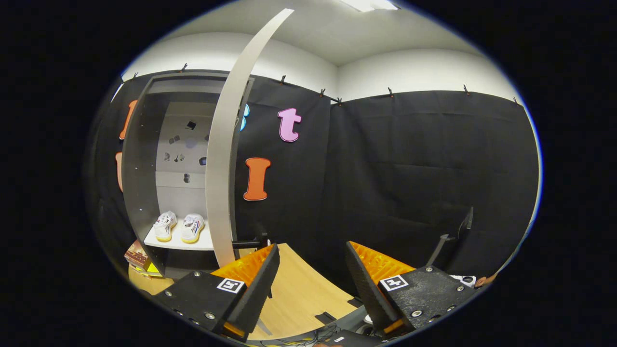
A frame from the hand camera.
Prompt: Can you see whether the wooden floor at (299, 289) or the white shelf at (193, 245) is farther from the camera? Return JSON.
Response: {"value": "wooden floor"}

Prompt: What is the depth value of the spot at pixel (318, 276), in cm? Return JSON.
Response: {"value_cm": 61.1}

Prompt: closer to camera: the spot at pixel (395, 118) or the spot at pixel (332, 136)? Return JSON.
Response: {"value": "spot at pixel (395, 118)"}

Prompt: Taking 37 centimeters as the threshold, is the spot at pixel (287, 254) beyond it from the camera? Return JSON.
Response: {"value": true}

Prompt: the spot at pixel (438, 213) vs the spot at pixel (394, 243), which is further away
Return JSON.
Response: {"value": "spot at pixel (394, 243)"}

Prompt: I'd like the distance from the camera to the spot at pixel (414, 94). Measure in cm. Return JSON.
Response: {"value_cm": 71.7}

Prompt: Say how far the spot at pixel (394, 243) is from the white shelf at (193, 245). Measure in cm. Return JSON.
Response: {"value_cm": 99.9}

